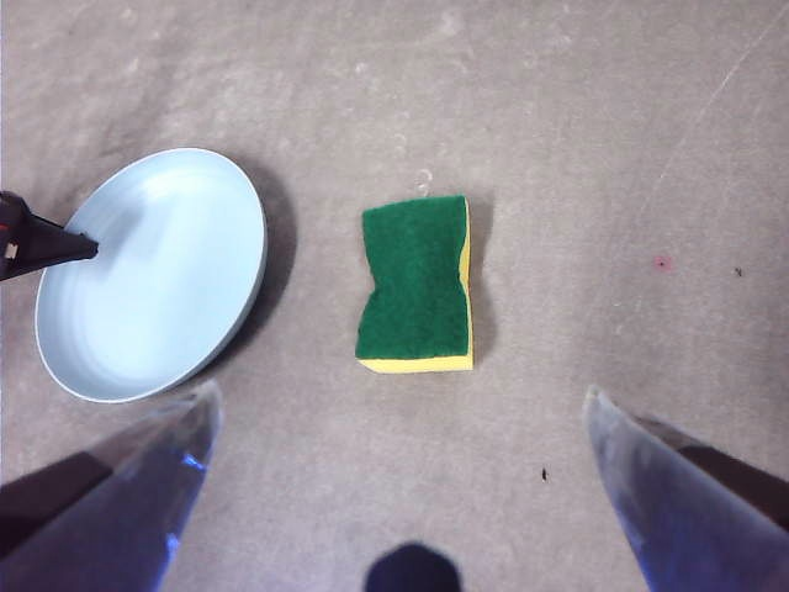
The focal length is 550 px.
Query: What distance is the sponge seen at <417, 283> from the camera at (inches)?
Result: Close to 12.5 in.
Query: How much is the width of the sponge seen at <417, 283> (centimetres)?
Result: I'd say 5.8 cm.
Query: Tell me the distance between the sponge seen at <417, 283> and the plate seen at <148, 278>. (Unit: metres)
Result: roughly 0.232 m
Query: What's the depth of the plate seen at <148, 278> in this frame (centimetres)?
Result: Looks like 42.9 cm.
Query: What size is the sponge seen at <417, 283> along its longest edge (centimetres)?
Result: It's about 10.2 cm long.
